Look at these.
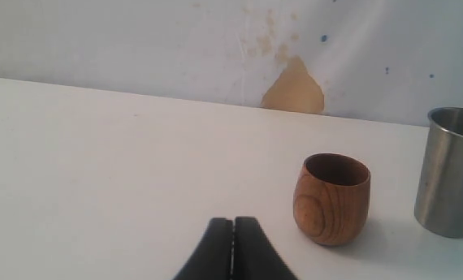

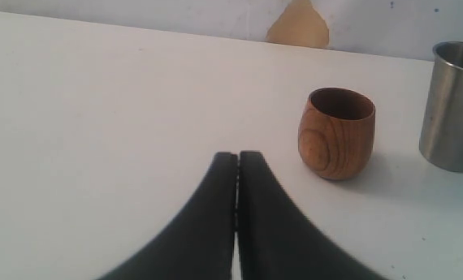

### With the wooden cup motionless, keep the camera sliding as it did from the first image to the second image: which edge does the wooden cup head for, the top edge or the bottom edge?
the top edge

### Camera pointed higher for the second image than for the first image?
no

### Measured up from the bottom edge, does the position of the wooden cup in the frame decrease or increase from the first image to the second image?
increase

